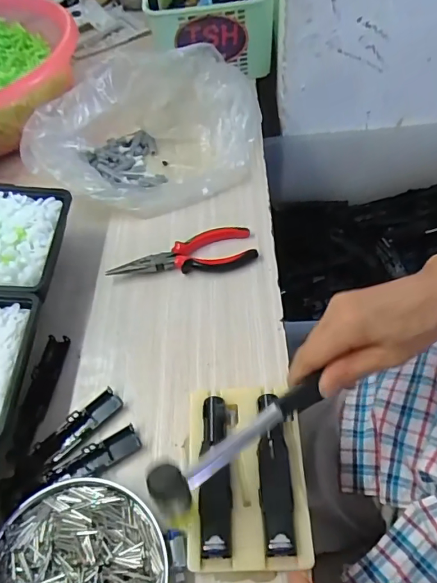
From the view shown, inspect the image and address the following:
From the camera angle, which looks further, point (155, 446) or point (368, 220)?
point (368, 220)

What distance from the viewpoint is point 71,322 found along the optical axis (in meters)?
0.458

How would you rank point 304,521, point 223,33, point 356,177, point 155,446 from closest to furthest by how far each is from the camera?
point 304,521
point 155,446
point 223,33
point 356,177

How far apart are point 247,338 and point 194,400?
0.297 ft

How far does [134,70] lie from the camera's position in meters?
0.573

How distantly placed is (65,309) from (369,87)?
533 mm

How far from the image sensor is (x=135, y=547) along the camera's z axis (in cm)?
31.5

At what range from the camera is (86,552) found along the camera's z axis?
31.2 cm

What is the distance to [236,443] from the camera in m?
0.310

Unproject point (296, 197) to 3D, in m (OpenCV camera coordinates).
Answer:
(0.135, -0.162, 0.785)

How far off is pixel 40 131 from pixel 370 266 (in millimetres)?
553

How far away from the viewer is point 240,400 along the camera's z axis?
14.77 inches

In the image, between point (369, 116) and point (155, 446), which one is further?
point (369, 116)

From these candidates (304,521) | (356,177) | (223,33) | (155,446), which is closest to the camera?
(304,521)

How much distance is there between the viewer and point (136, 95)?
59.5 cm

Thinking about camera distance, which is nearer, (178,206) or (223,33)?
(178,206)

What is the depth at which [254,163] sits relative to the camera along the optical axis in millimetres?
564

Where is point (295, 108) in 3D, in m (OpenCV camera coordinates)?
(0.117, -0.275, 0.693)

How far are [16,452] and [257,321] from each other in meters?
0.252

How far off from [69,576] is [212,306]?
0.883ft

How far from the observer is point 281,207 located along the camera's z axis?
0.788 meters

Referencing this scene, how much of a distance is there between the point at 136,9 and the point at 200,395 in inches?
32.98

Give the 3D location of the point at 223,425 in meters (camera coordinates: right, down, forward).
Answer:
(0.004, 0.111, 0.357)
